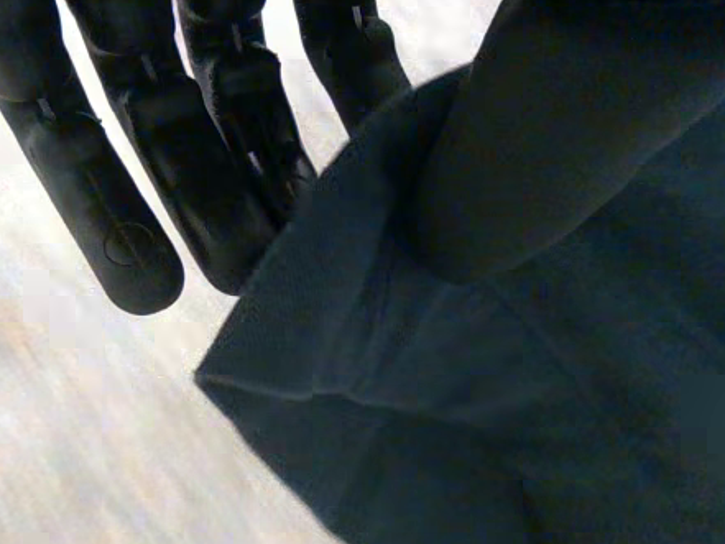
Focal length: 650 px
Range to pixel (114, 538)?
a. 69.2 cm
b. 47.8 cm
b
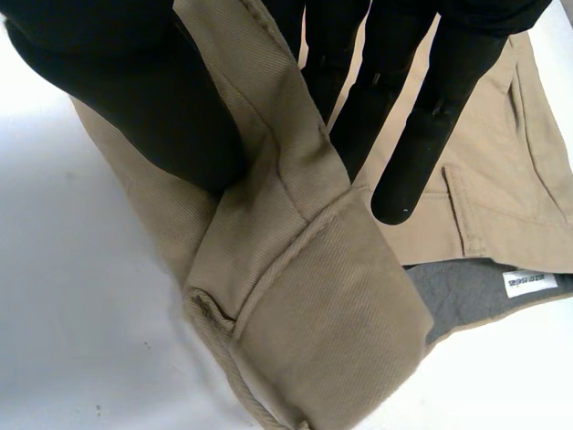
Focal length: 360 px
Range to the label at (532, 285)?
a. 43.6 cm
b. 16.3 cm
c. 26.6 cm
c
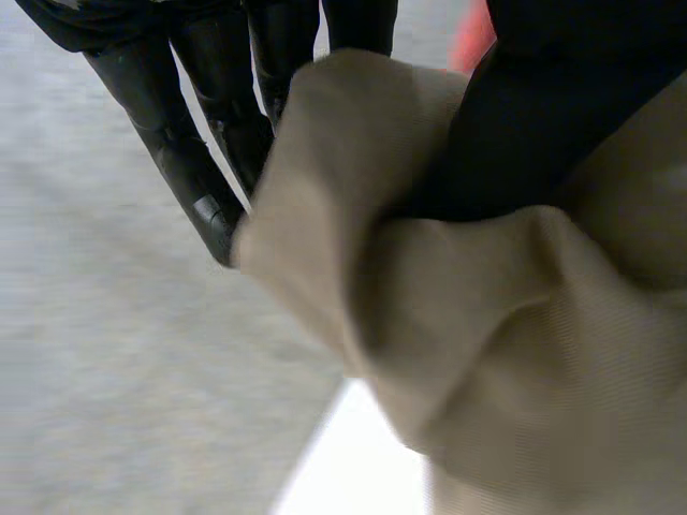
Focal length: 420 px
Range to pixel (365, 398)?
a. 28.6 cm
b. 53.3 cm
b
